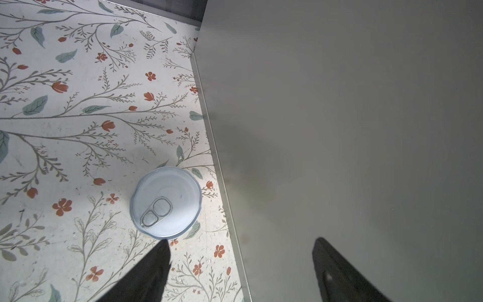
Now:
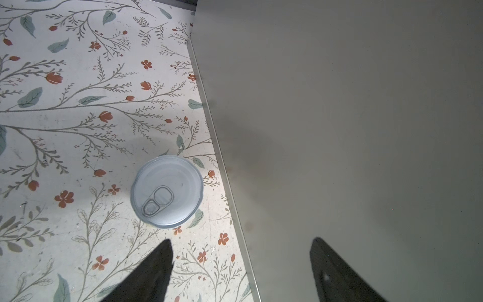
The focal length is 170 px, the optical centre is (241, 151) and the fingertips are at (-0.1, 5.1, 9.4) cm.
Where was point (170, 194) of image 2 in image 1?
[169, 205]
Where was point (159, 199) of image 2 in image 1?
[158, 210]
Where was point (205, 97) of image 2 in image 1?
[206, 108]
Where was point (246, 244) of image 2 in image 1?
[242, 257]
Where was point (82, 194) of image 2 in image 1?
[81, 202]
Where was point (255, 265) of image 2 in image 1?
[251, 278]
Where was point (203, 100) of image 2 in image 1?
[204, 111]
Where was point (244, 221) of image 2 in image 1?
[241, 233]
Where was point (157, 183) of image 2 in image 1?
[157, 194]
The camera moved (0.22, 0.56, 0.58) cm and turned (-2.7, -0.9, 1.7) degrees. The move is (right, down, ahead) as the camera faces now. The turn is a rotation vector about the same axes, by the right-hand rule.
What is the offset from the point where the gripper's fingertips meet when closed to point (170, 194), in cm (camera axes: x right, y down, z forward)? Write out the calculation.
Same point in image 1: (169, 205)
Lens distortion: small
With the camera's turn undone = (169, 205) rotated by (2.7, 0.9, -1.7) degrees = (175, 198)
Shift in x = 175 - 170 = 5 px, too small to triangulate
Depth ≈ 18.7 cm
Right of the camera ≈ -7.8 cm
Down from the camera ≈ 4.4 cm
From the fingertips = (right, down, depth) - fingertips = (-7.8, 4.4, 18.7) - (-0.1, 5.1, 9.4) = (-7.7, -0.7, 9.3) cm
Between the fingers? no
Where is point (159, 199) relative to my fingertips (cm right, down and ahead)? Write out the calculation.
Same point in image 1: (158, 210)
Lens distortion: small
With the camera's turn undone = (158, 210) rotated by (2.7, 0.9, -1.7) degrees = (164, 203)
Shift in x = 164 - 159 = 5 px, too small to triangulate
Depth ≈ 18.1 cm
Right of the camera ≈ -8.8 cm
Down from the camera ≈ 4.8 cm
From the fingertips = (right, down, depth) - fingertips = (-8.8, 4.8, 18.1) - (-0.1, 5.1, 9.4) = (-8.7, -0.3, 8.7) cm
Between the fingers? no
